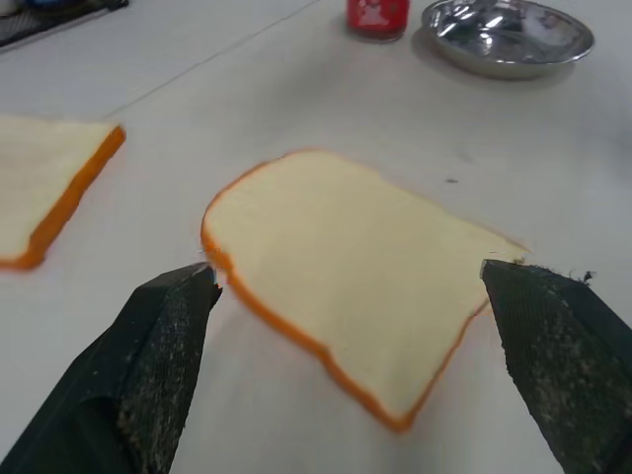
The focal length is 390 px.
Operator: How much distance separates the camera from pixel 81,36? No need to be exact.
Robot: 0.35 m from the camera.
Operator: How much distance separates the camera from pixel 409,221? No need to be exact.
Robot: 0.20 m from the camera.
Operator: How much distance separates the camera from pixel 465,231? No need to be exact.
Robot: 0.19 m from the camera.
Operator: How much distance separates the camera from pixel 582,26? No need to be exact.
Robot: 0.33 m from the camera.
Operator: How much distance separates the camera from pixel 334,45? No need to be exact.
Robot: 0.35 m from the camera.
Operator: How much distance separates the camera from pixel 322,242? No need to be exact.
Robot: 0.19 m from the camera.
